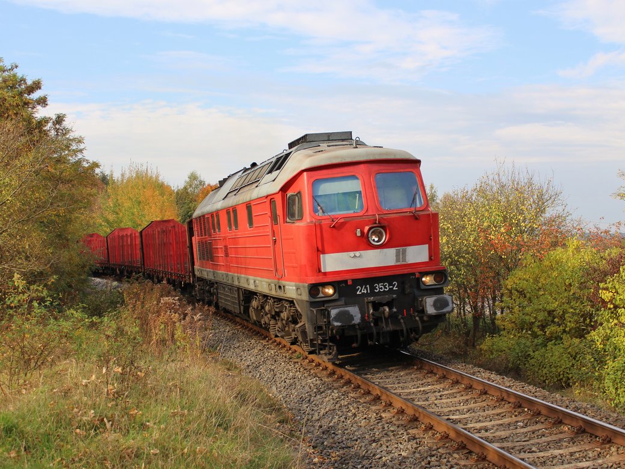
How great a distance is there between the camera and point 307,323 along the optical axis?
9151 millimetres

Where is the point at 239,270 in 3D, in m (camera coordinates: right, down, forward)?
(-1.63, 0.80, 13.33)

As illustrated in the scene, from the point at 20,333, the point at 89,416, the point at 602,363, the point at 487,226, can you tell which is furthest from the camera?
the point at 487,226

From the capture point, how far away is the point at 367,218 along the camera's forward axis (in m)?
9.33

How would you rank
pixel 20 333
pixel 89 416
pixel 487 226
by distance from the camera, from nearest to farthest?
pixel 89 416 < pixel 20 333 < pixel 487 226

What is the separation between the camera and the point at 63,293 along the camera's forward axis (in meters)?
18.1

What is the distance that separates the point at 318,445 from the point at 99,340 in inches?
153

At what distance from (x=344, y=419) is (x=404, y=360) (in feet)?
9.44

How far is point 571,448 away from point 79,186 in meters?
17.8

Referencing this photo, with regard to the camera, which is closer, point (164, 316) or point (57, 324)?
point (57, 324)

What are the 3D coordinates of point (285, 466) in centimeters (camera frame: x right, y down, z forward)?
(-26, 220, 567)

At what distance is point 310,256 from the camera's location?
9137 mm

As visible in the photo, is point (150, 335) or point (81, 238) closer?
point (150, 335)

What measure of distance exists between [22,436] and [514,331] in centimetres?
1077

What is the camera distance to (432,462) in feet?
19.4

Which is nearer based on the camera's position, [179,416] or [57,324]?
[179,416]

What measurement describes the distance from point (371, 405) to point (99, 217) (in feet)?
141

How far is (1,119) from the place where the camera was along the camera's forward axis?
62.1ft

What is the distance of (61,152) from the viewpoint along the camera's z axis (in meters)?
18.4

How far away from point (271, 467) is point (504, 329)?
33.9 feet

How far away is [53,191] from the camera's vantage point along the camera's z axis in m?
15.3

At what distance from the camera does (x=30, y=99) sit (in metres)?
20.3

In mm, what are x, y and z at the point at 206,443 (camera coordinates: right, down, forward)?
(-979, 1923, 5468)
